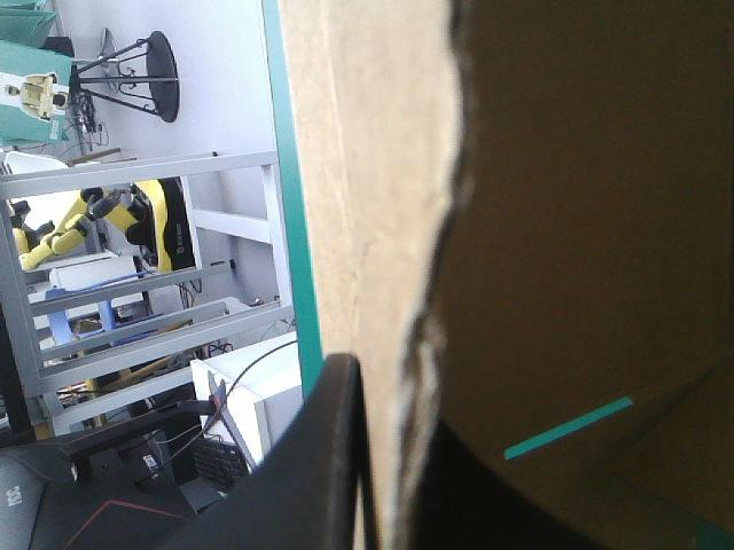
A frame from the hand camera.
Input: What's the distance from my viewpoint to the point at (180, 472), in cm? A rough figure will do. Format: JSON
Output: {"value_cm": 167}
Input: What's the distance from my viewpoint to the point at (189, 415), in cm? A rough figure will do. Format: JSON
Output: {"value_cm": 174}
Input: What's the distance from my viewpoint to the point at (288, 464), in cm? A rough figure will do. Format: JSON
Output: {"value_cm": 8}
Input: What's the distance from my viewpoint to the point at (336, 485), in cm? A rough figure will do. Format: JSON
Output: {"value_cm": 7}
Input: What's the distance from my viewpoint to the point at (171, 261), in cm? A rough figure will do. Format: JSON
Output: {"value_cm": 363}
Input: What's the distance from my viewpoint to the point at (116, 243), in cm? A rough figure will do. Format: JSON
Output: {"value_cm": 457}
